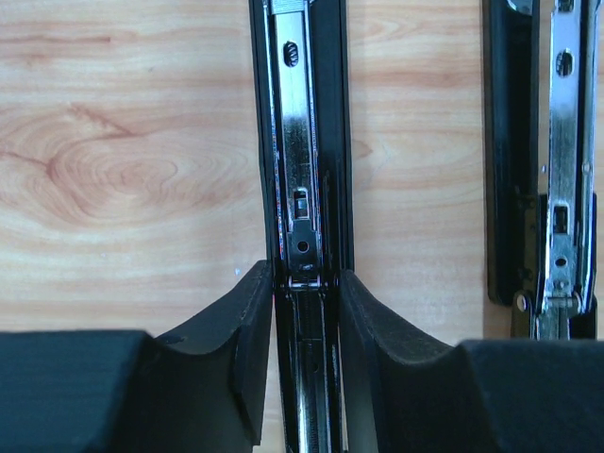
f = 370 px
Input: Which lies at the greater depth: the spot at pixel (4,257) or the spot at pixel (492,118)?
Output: the spot at pixel (4,257)
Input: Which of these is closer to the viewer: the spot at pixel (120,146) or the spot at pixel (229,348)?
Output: the spot at pixel (229,348)
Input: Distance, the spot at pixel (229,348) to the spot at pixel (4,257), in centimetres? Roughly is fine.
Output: 17 cm
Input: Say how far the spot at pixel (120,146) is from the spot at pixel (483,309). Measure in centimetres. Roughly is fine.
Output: 18 cm
